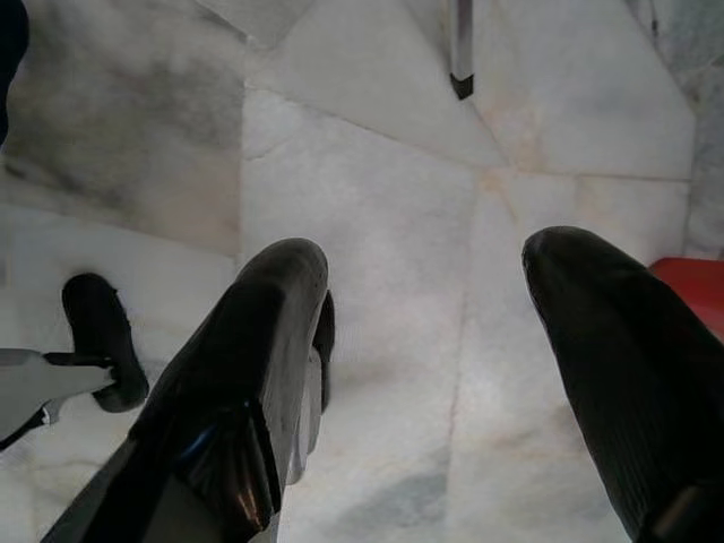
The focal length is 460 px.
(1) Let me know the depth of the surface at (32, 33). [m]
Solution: 0.597
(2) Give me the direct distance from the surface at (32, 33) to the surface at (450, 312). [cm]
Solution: 68.0
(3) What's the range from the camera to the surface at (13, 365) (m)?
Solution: 0.482
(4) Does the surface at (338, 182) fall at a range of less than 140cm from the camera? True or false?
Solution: True
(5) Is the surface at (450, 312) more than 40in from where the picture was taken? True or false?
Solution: False
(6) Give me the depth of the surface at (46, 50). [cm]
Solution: 60.1
